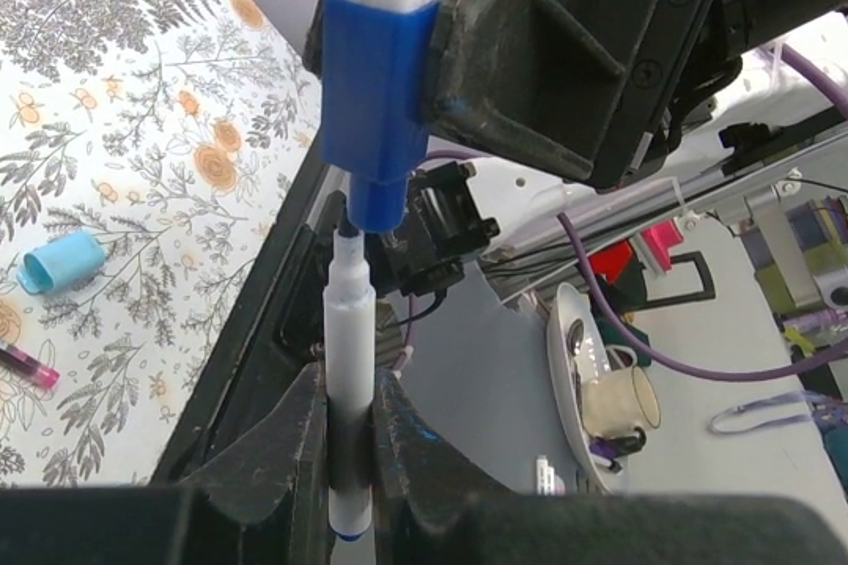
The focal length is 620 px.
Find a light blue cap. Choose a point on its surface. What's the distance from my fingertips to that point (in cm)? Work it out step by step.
Where the fingertips would meet: pixel (350, 379), depth ≈ 14.9 cm
Light blue cap: pixel (73, 258), depth ≈ 33.4 cm
Ahead = object depth − fingertip depth = 33.4 − 14.9 = 18.5 cm
Right of the fingertips ≈ -15.2 cm
Down from the fingertips ≈ -4.3 cm
Total distance = √(ahead² + right² + down²) = √(18.5² + (-15.2)² + (-4.3)²) = 24.3 cm
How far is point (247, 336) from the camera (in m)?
0.44
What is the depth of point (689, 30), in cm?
13.8
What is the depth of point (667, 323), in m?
2.72
